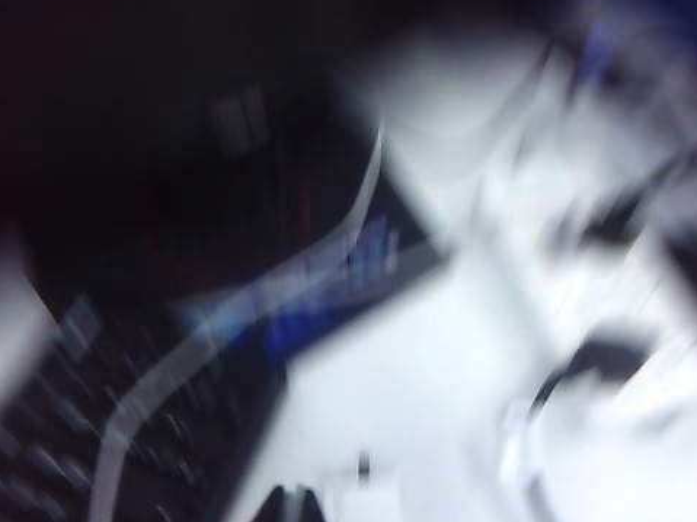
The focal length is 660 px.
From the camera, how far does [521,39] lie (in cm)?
63.9

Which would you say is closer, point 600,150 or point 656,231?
point 656,231

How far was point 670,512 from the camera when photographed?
0.397 m

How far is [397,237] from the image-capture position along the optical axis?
1.628 ft

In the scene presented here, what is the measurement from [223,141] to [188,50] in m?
0.068

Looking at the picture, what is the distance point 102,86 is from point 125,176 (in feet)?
0.194

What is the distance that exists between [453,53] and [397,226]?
0.221 m

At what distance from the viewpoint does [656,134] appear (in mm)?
588

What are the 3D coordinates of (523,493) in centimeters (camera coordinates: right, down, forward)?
(10.4, 13.9, 40.0)

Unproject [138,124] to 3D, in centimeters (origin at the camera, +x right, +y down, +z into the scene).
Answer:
(-10.0, -6.5, 31.4)

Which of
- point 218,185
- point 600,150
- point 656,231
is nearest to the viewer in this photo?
point 218,185

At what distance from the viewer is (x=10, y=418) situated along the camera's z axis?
395 millimetres

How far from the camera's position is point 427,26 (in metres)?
0.380

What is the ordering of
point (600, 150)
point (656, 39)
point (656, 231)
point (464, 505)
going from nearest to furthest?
point (464, 505) → point (656, 231) → point (600, 150) → point (656, 39)

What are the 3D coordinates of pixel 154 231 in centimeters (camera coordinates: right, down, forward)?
(-14.4, -2.2, 49.4)

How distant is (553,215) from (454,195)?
8.3 cm

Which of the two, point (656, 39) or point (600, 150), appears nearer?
point (600, 150)

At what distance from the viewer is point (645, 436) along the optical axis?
421mm

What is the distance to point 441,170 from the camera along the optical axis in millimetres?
542

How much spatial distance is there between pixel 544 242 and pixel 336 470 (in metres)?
0.211

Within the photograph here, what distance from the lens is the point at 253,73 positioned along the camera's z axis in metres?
0.331

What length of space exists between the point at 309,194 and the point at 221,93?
0.632 feet

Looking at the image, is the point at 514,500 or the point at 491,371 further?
the point at 491,371
